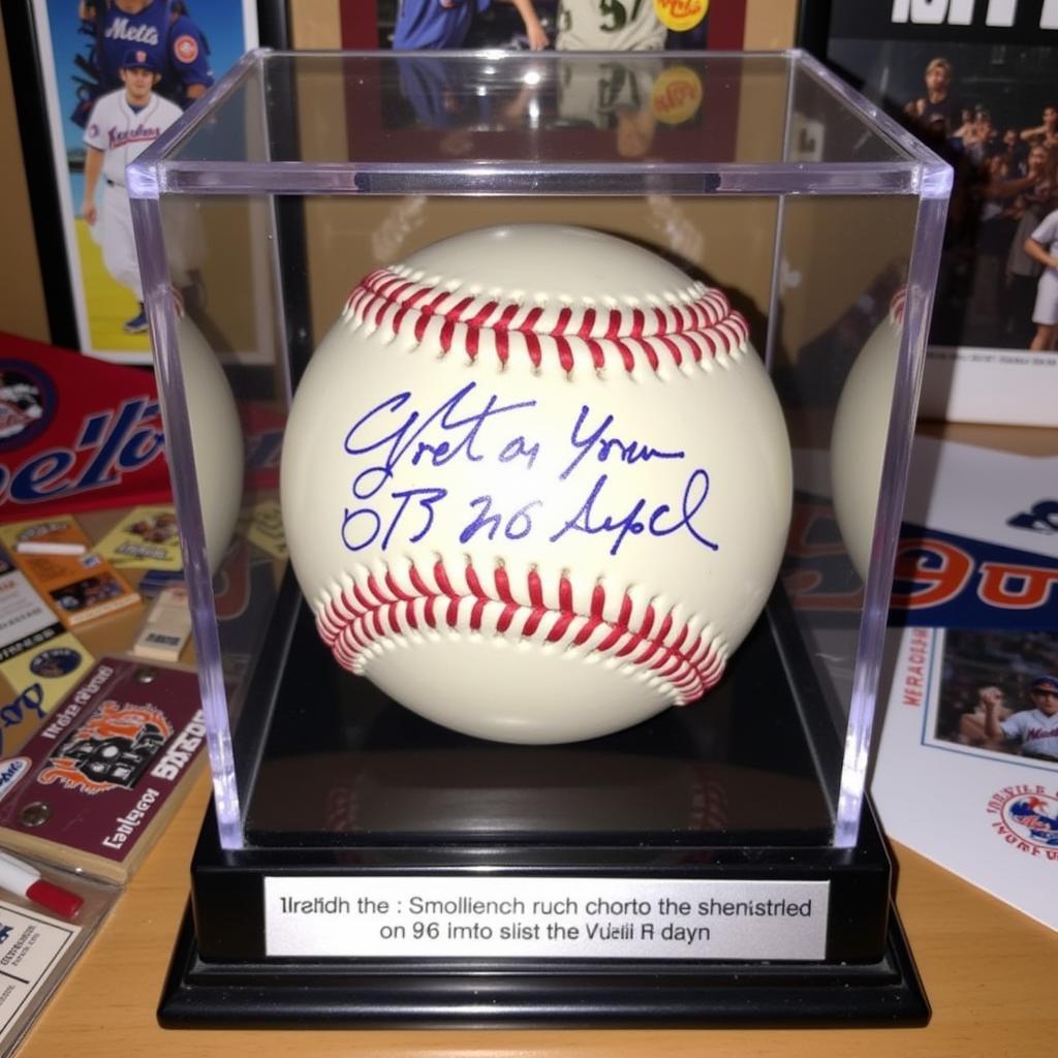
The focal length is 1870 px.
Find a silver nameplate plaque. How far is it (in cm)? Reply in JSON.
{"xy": [543, 919], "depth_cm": 26.7}
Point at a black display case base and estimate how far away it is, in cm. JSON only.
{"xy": [534, 996], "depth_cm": 26.5}
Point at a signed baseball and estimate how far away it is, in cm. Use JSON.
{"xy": [534, 483], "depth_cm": 24.9}
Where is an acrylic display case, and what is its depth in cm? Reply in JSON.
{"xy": [617, 813], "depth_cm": 27.5}
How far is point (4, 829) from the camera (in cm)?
29.5
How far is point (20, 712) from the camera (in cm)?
32.6
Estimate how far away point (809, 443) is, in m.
0.31
